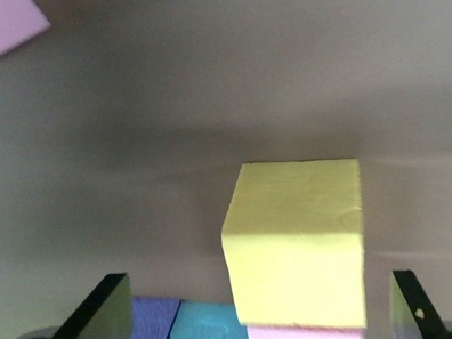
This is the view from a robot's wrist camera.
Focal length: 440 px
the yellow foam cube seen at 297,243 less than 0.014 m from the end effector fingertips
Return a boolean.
false

